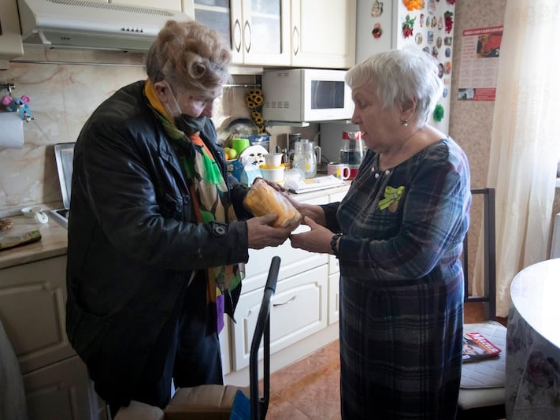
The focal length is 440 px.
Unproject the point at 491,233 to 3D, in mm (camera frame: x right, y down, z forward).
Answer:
(788, 88, 1607)

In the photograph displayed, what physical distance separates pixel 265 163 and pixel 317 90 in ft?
1.65

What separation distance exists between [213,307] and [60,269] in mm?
587

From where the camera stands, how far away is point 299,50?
2321 mm

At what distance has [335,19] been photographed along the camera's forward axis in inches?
96.2

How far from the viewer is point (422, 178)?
1002mm

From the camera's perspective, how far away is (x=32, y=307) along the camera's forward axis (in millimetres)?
1469

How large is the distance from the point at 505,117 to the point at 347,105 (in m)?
0.90

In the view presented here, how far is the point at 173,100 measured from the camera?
110cm

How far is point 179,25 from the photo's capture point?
1.04 metres

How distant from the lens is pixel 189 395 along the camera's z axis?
3.60ft

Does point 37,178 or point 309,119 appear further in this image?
point 309,119

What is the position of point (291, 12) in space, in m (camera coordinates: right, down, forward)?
(0.06, -1.02, 2.25)

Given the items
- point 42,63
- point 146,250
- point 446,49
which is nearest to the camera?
point 146,250

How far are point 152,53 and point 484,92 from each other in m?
2.29

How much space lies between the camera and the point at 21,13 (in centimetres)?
152

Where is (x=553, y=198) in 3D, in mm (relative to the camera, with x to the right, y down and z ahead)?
(1514, -65, 2390)

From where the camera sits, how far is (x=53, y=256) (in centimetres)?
148

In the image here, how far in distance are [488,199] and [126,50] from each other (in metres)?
1.59

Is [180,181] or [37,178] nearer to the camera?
[180,181]

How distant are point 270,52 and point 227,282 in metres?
1.38

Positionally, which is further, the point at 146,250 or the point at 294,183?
the point at 294,183

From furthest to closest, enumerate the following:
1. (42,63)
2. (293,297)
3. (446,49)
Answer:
(446,49)
(293,297)
(42,63)
